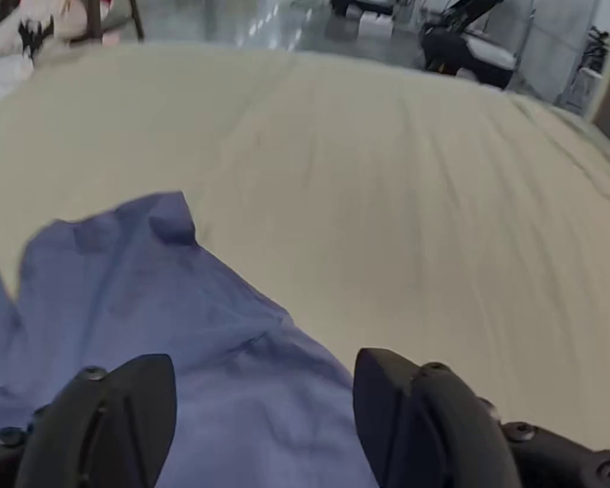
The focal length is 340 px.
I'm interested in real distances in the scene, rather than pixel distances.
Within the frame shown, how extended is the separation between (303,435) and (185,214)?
19.4 centimetres

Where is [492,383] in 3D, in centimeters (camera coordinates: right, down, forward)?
(14.4, 10.8, 22.0)

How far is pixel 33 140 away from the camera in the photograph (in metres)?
0.341

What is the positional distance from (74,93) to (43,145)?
0.175 m

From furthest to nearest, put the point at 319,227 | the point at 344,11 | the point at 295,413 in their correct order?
1. the point at 344,11
2. the point at 319,227
3. the point at 295,413

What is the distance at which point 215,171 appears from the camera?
1.110 feet

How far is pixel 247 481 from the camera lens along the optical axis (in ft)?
0.533

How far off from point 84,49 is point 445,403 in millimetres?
937

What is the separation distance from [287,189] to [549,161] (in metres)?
0.458

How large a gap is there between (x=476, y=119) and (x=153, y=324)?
58.1 centimetres

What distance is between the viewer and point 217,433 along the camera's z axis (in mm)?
178

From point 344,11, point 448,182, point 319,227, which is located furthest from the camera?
point 344,11

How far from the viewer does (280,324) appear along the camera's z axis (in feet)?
0.735

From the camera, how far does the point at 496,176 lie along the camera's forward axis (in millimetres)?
405

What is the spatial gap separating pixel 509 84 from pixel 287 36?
1.949 metres

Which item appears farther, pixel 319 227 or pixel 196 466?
pixel 319 227

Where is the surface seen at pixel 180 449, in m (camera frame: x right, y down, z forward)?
(-0.070, 0.124, 0.167)

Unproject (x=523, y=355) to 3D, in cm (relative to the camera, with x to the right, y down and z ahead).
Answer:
(18.4, 9.6, 23.7)

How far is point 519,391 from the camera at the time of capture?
8.49 inches

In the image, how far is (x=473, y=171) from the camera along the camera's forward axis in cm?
40.3

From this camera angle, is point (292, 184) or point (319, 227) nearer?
point (319, 227)

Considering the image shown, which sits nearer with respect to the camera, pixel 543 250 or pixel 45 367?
pixel 45 367

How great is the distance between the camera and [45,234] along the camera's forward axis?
24.1 centimetres
